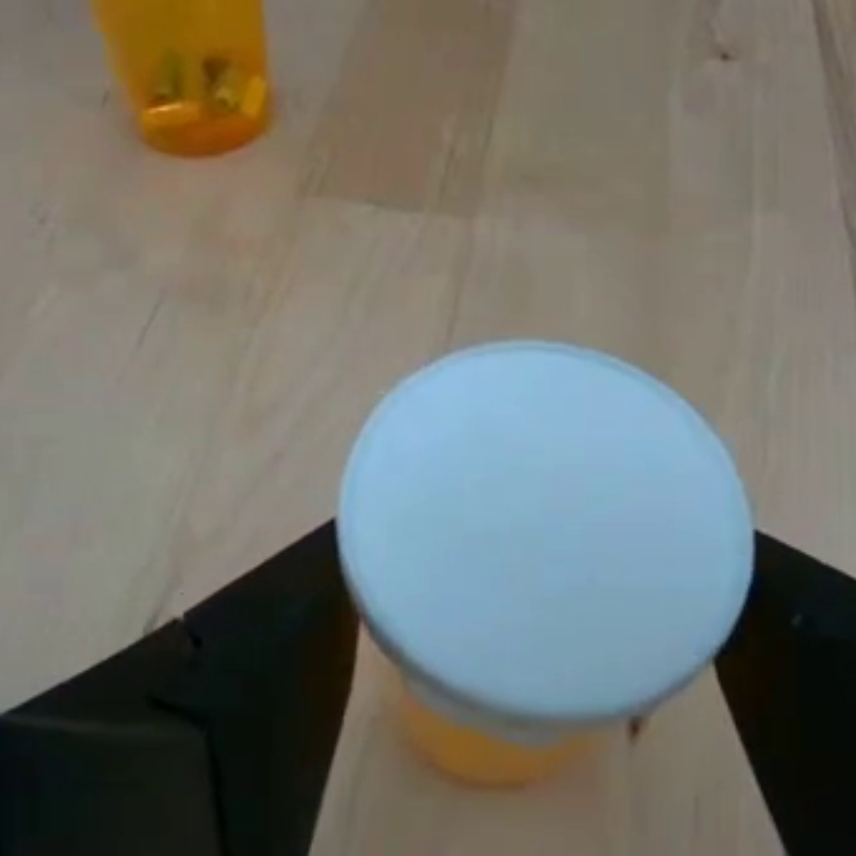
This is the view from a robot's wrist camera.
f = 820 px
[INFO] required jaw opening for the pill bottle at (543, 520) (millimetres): 42
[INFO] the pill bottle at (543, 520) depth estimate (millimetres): 85
